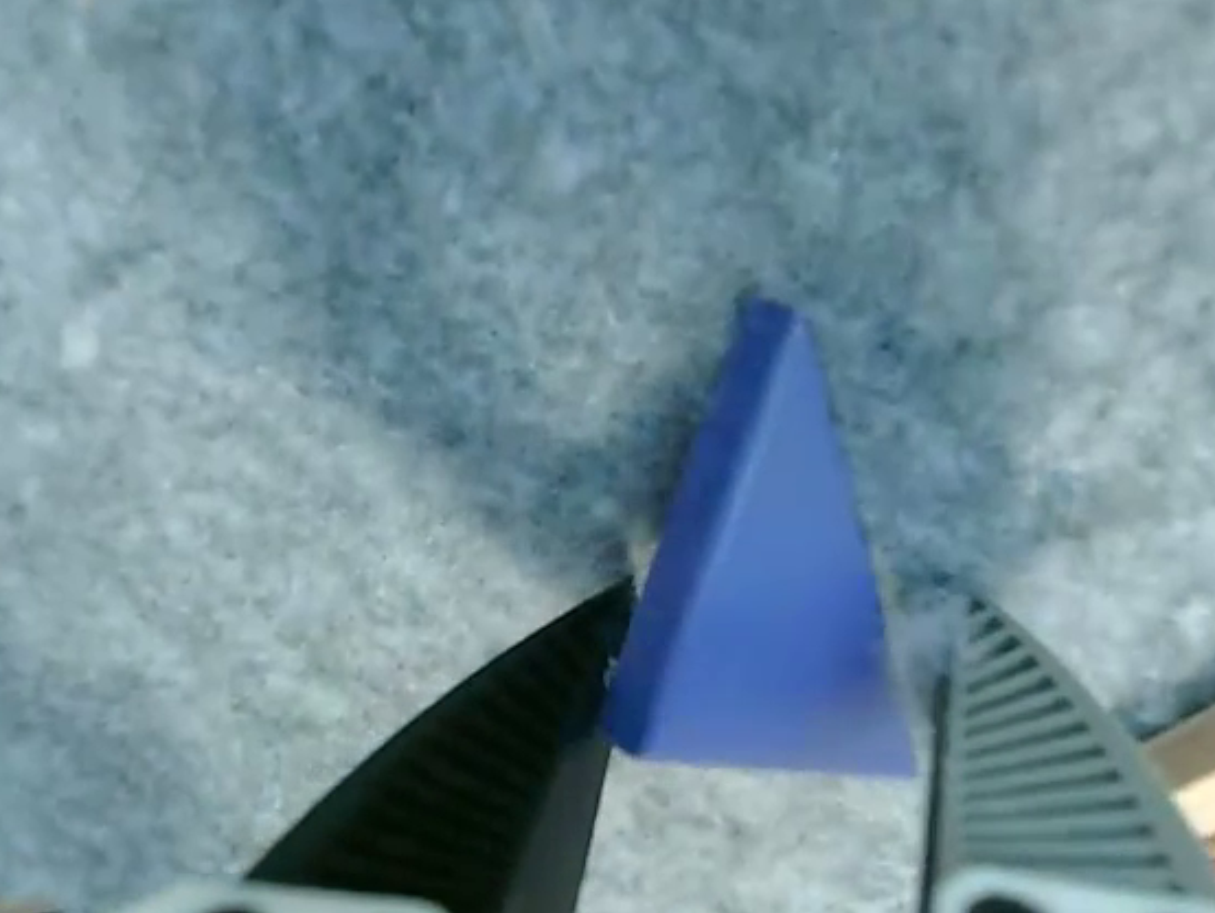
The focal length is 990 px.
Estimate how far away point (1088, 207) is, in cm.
10.5
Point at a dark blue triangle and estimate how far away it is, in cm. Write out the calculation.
Location: (755, 657)
Opposite edges: (758, 767), (783, 307)
Size in the image = √((783 - 758)² + (767 - 307)²) = 461 px
True size ≈ 5.7 cm
Distance = focal length · true size / size in the image = 990 · 5.7 / 461 = 12.2 cm
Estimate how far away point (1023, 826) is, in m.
0.087
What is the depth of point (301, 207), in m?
0.114
